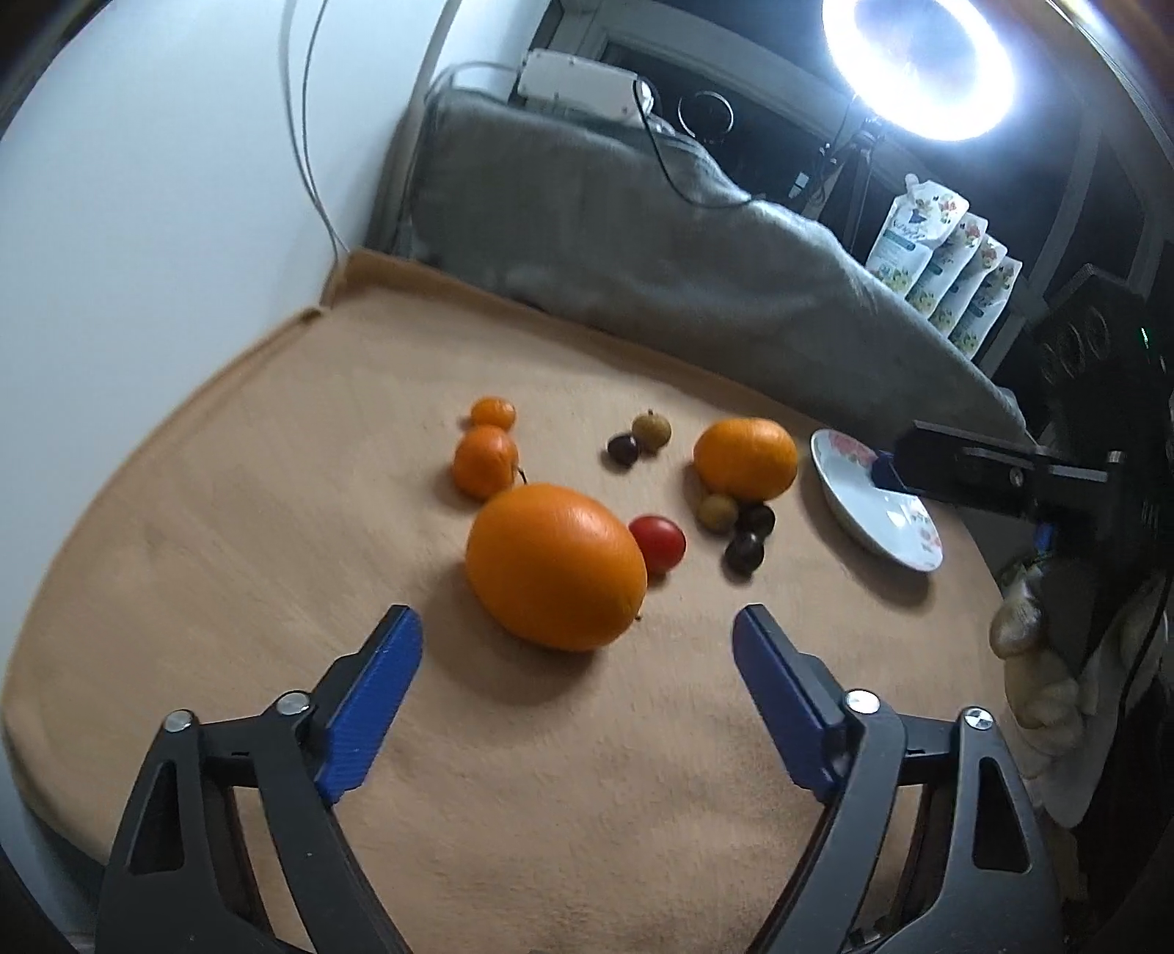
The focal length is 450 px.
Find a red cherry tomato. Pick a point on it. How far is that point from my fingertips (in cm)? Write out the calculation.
Where the fingertips would meet: at (577, 605), depth ≈ 13.1 cm
Red cherry tomato: at (658, 538), depth ≈ 22.7 cm
Ahead = object depth - fingertip depth = 22.7 - 13.1 = 9.6 cm
Right of the fingertips ≈ 4.1 cm
Down from the fingertips ≈ -0.9 cm
Distance = √(ahead² + right² + down²) = √(9.6² + 4.1² + (-0.9)²) = 10.5 cm
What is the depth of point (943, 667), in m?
0.26
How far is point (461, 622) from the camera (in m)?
0.18
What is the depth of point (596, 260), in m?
0.35
